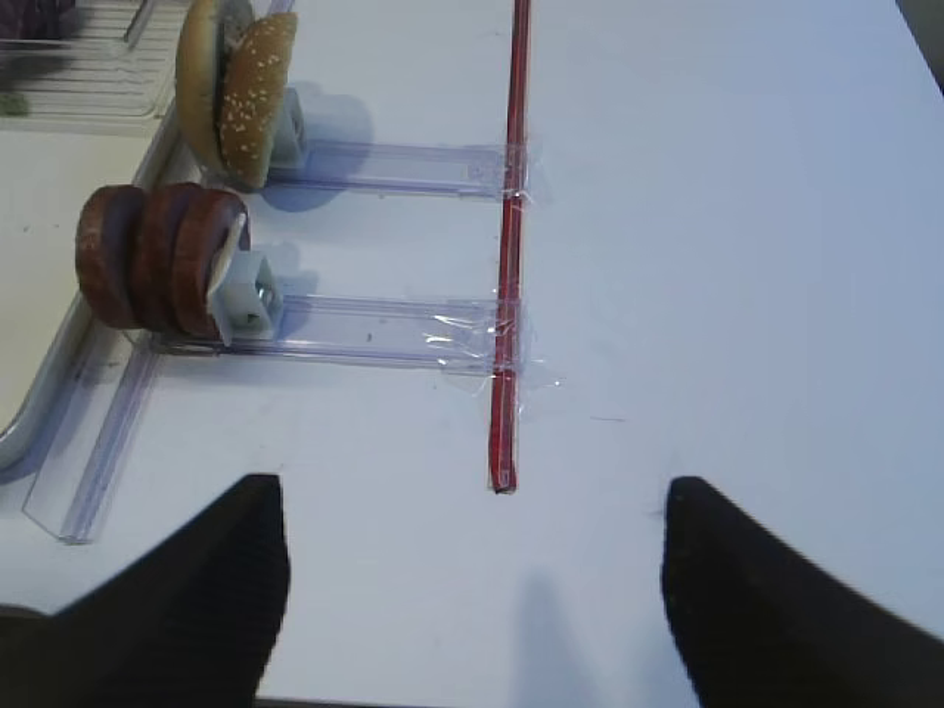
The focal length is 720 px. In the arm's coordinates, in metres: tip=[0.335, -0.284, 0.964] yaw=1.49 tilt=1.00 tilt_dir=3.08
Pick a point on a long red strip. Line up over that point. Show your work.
Long red strip: at (503, 441)
Spot straight below the gripper: (483, 699)
Gap right in the picture ≈ 0.010 m
Gap up in the picture ≈ 0.100 m
Picture right, in the arm's axes = (cos(yaw), sin(yaw)) = (cos(1.49), sin(1.49)) = (0.081, 0.997)
Picture up, in the arm's axes = (-sin(yaw), cos(yaw)) = (-0.997, 0.081)
Move = gap right × picture right + gap up × picture up = 0.010 × (0.081, 0.997) + 0.100 × (-0.997, 0.081) = (-0.099, 0.018) m
Goal = tip + move = (0.335, -0.284) + (-0.099, 0.018) = (0.236, -0.266) m
Distance to move = √((-0.099)² + 0.018²) = 0.101 m
Already lined up (within 0.02 m)? 0.101 ≥ 0.02, so no
